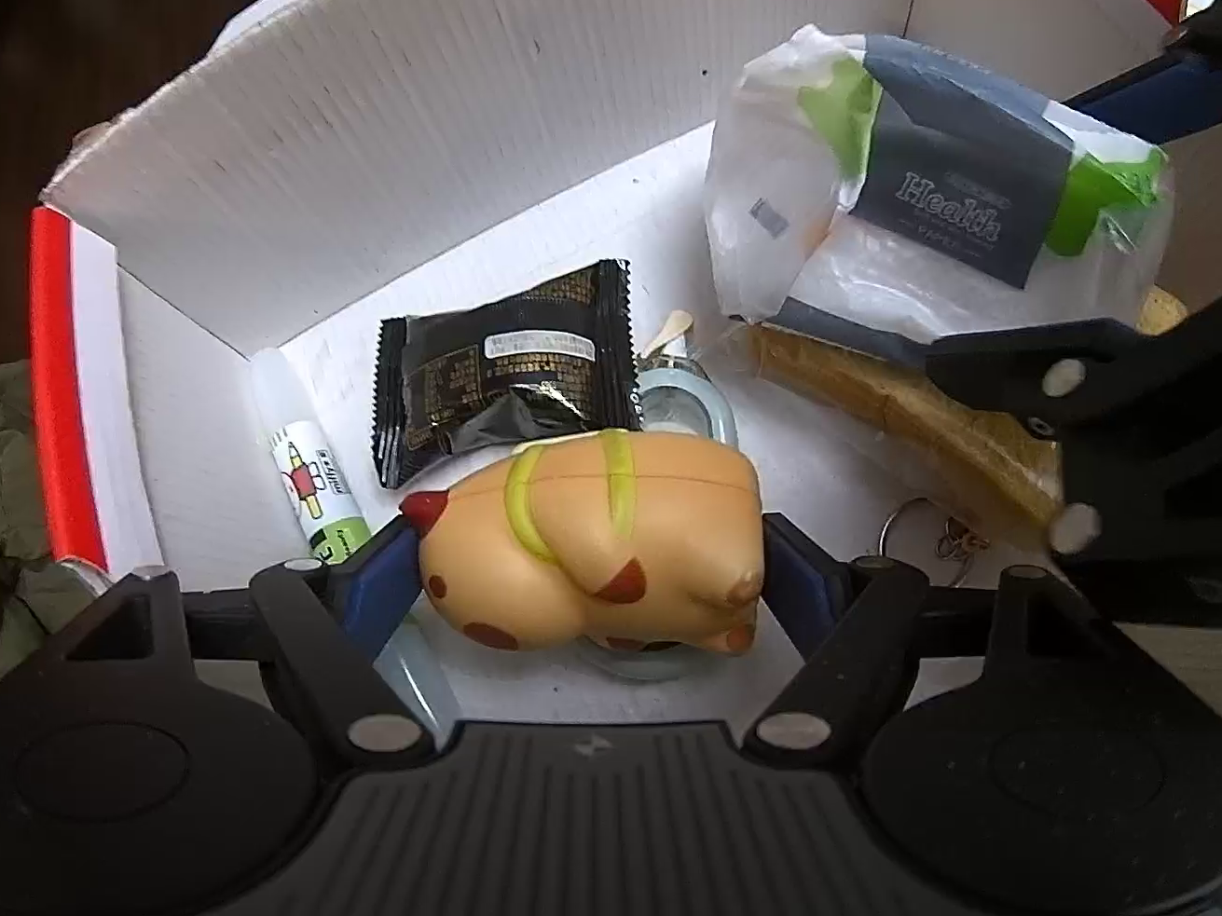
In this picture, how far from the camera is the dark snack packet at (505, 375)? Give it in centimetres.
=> 17.6 cm.
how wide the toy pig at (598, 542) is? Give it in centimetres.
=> 4.2 cm.
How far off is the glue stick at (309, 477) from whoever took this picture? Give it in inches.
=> 7.5 in.
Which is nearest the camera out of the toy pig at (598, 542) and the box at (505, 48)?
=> The toy pig.
